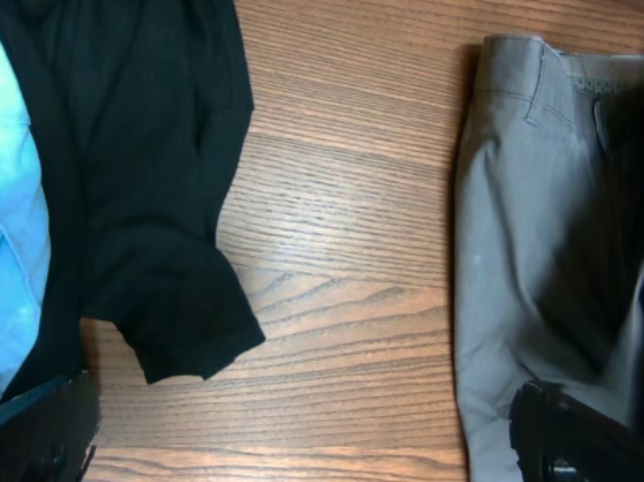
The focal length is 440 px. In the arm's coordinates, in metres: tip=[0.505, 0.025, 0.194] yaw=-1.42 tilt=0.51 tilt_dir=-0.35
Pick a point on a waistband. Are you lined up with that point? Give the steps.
Waistband: at (538, 73)
Where the gripper would land: (229, 291)
Offset right in the image ≈ 0.211 m
Offset up in the image ≈ 0.151 m
Image right, in the arm's axes = (cos(yaw), sin(yaw)) = (cos(-1.42), sin(-1.42)) = (0.150, -0.989)
Image up, in the arm's axes = (-sin(yaw), cos(yaw)) = (0.989, 0.150)
Move = offset right * image right + offset up * image up = 0.211 * (0.150, -0.989) + 0.151 * (0.989, 0.150) = (0.181, -0.186) m
Goal = tip + move = (0.505, 0.025) + (0.181, -0.186) = (0.686, -0.161) m
Length of the move = sqrt(0.181^2 + (-0.186)^2) = 0.260 m
Lined up (within 0.02 m)? 0.260 >= 0.02, so no
